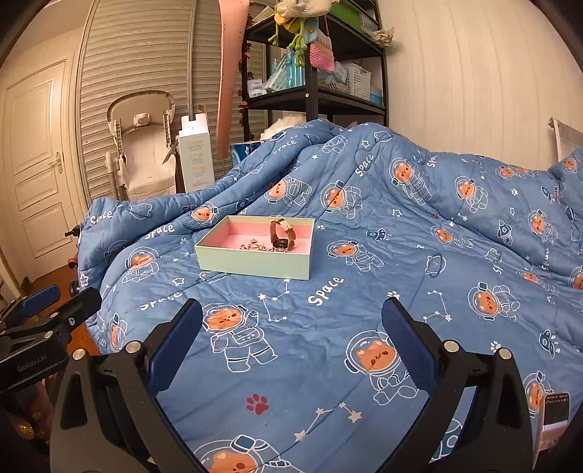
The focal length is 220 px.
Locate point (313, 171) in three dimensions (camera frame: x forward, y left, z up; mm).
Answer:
(529, -55, 154)

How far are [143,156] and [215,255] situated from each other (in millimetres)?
1324

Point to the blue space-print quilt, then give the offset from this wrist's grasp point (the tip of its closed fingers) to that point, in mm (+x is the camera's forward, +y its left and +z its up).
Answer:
[364, 327], offset (129, -93, -82)

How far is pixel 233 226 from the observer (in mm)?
502

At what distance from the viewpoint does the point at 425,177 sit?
49.2 centimetres

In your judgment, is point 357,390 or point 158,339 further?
point 357,390

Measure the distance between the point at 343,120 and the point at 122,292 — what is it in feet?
5.476

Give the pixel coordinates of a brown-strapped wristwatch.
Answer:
[281, 234]

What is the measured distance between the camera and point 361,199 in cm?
53.3

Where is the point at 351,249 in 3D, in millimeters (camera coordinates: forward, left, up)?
(438, -121, -30)

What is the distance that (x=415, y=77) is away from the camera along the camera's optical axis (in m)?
0.993

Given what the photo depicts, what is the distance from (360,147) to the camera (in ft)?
1.731

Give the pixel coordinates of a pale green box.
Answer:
(251, 262)

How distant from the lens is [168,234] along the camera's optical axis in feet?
1.494

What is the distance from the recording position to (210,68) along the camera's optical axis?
4.380 feet

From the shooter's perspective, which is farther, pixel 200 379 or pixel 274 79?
pixel 274 79

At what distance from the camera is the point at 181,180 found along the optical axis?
1.337 metres

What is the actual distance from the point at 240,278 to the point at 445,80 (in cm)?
150.7

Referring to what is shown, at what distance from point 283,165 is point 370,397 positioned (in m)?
0.559
